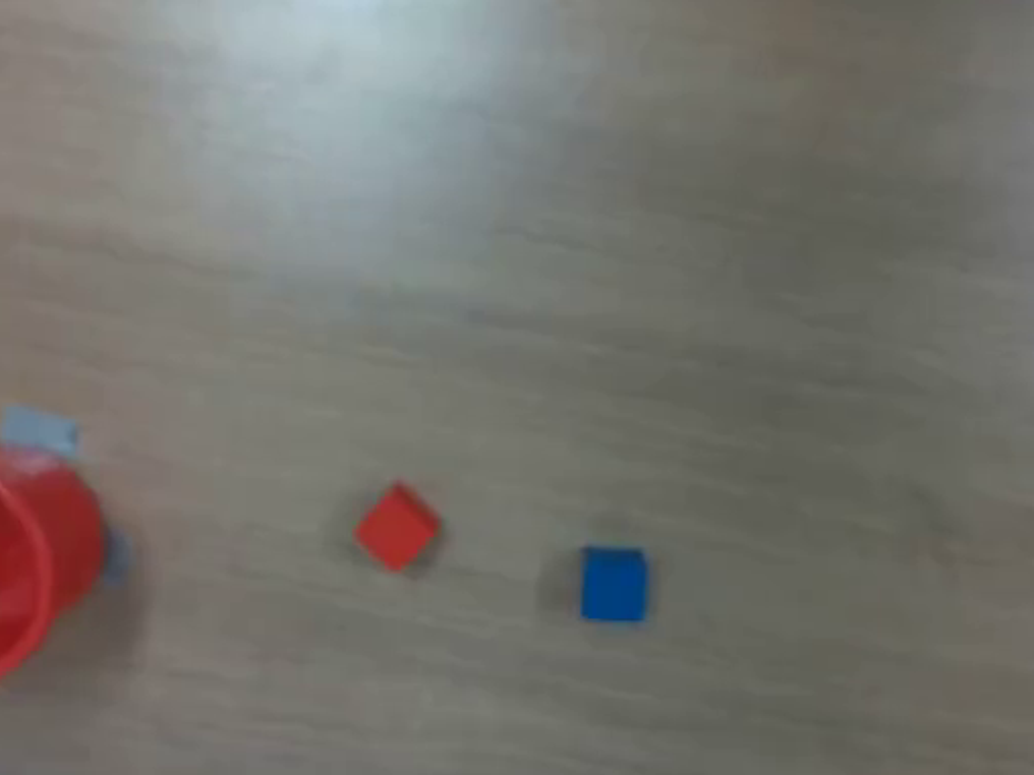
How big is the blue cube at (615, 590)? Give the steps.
Physical size ≈ 3.0 cm
Edges: (615, 548), (615, 621)
Size in the image = 621 - 548 = 73 px
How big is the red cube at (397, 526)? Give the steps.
Physical size ≈ 3.0 cm
Edges: (372, 552), (423, 502)
Size in the image = √((423 - 372)² + (552 - 502)²) = 71 px
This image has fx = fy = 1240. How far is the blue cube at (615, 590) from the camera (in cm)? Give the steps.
Depth = focal length × physical size / size in the image = 1240 × 3.0 / 73 = 51.0 cm
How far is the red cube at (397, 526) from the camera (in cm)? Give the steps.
Depth = focal length × physical size / size in the image = 1240 × 3.0 / 71 = 52.4 cm
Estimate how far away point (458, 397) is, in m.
0.522
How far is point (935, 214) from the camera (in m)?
0.494
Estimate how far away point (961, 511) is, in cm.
51.6
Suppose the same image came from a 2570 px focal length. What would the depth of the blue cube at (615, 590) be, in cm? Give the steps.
Depth = focal length × physical size / size in the image = 2570 × 3.0 / 73 = 105.6 cm
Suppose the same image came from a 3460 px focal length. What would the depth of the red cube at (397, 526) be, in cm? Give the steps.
Depth = focal length × physical size / size in the image = 3460 × 3.0 / 71 = 146.2 cm
